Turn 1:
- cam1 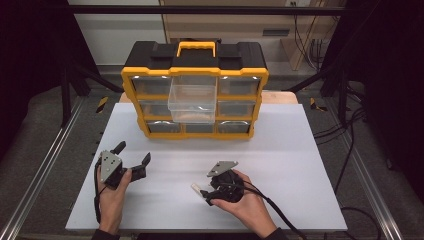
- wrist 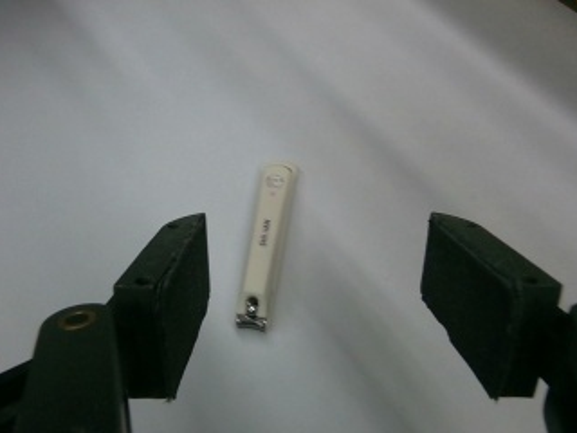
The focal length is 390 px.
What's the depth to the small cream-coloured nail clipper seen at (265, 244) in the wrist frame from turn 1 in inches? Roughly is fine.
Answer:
The camera is 6 in from the small cream-coloured nail clipper seen at (265, 244) in the wrist frame from turn 1.
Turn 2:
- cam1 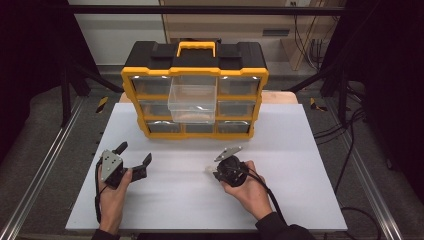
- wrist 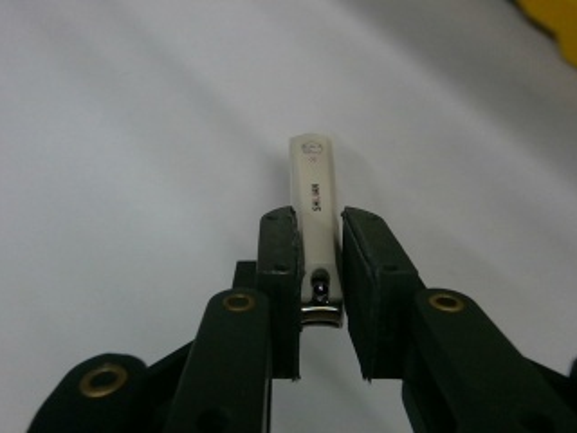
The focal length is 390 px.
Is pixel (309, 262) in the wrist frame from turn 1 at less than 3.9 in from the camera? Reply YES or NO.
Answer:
NO
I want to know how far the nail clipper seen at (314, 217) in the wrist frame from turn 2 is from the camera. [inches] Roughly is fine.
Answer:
It's about 4 in away.
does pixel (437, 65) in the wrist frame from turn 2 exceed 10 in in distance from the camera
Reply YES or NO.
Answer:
NO
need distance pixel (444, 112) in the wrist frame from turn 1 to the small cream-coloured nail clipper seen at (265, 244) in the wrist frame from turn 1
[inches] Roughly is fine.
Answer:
Best guess: 4 in.
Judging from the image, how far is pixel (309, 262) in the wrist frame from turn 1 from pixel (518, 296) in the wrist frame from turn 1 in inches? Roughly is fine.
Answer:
Approximately 4 in.
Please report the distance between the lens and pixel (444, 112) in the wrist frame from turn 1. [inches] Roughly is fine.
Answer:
7 in or so.
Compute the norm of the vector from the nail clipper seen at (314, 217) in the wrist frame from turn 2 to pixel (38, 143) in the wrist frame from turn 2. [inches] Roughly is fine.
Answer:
It comes to 5 in.
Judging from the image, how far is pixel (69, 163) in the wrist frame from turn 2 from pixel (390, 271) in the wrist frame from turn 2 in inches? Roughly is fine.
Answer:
Close to 6 in.
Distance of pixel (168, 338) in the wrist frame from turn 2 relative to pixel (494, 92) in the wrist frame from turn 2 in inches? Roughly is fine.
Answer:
That's roughly 7 in.
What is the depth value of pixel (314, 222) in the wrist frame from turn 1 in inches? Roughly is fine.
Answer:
The depth is 7 in.
